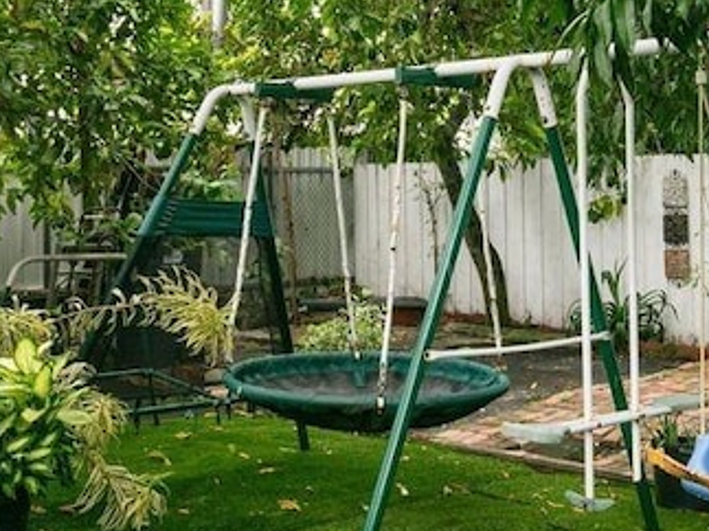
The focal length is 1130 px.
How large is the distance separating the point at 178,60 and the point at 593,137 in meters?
2.35

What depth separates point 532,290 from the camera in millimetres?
9473

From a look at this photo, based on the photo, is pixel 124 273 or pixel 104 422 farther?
pixel 124 273

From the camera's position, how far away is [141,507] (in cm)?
370

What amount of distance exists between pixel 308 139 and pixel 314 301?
1576 millimetres

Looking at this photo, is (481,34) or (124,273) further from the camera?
(481,34)

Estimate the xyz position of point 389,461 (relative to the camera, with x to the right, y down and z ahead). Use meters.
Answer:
(0.10, 0.53, 3.11)

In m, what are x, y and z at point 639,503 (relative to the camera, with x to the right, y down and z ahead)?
(1.04, 0.86, 4.11)

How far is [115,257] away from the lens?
5218 mm

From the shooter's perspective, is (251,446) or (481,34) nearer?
(251,446)

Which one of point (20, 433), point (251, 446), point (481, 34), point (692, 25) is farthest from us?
point (481, 34)

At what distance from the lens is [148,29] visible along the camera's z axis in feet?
17.3

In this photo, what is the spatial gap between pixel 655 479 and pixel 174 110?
9.00 ft

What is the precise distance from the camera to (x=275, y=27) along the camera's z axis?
28.0 ft

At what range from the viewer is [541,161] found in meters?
9.24

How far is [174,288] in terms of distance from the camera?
4214 mm

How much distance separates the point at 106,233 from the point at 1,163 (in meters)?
0.72

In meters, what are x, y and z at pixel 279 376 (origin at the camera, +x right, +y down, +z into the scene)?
(-0.30, 0.44, 4.57)

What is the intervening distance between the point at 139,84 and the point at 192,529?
2.08 m

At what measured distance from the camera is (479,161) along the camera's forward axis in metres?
3.34

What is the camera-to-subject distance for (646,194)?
331 inches

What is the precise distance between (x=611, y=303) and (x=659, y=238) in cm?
60

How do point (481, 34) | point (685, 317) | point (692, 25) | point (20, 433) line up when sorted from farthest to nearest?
point (685, 317)
point (481, 34)
point (20, 433)
point (692, 25)
